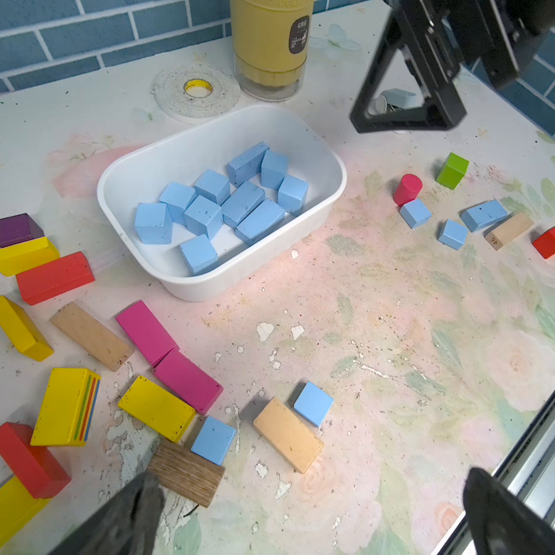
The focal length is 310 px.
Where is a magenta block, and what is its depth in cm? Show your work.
Position in the image: (198, 390)
Endpoints: (162, 360), (213, 402)
Apparent span = √((213 - 162)² + (402 - 360)²) = 66 px
Real span ≈ 6.1 cm
Distance from the camera = focal length · real span / apparent span = 310 · 6.1 / 66 = 28.7 cm
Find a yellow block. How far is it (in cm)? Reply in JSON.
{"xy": [10, 315], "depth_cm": 27.6}
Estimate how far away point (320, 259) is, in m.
0.38
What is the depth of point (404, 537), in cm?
27.6
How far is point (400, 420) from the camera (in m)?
0.32
